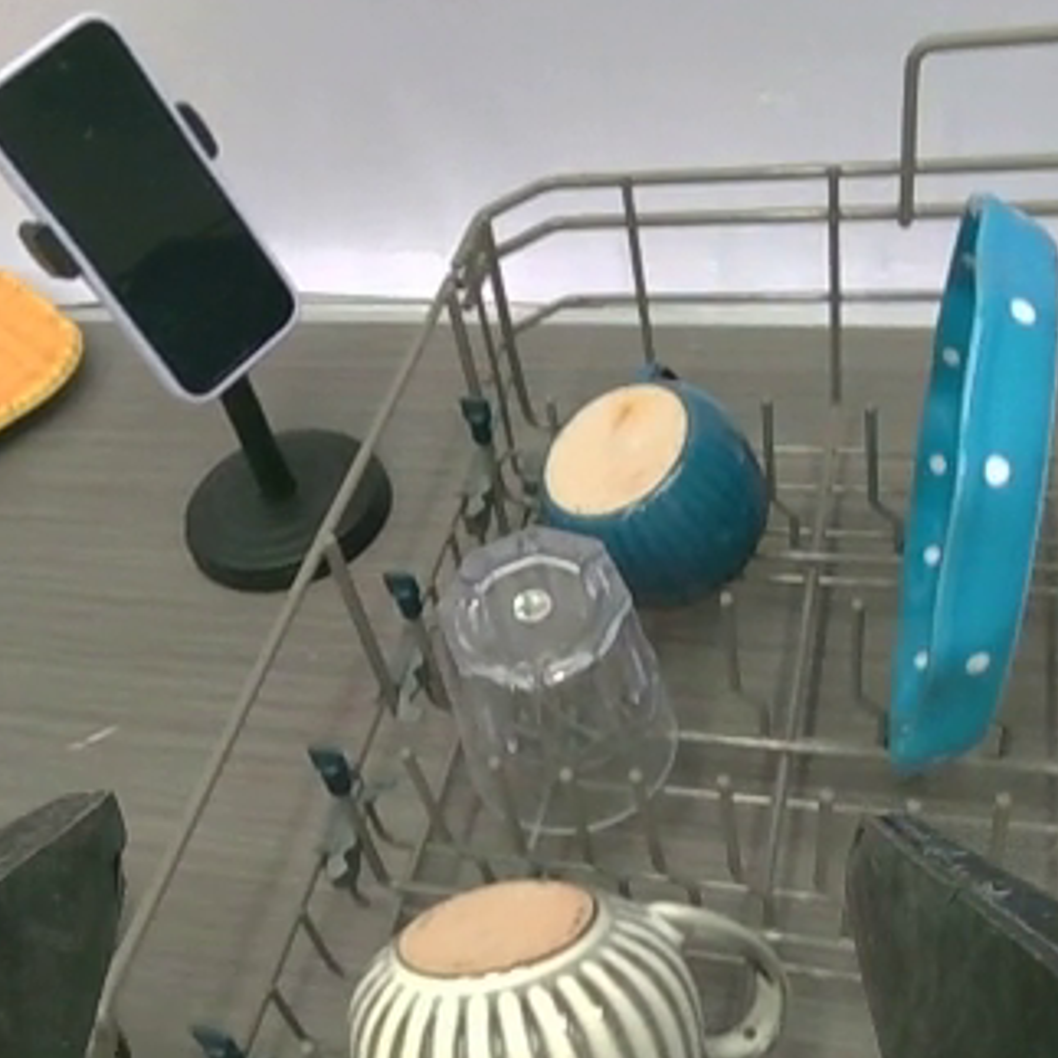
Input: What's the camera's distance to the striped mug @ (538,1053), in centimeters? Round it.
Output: 32
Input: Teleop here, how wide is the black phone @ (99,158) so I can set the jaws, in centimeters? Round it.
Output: 7
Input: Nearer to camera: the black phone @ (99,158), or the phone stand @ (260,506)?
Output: black phone
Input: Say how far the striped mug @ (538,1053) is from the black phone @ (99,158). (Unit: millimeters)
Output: 397
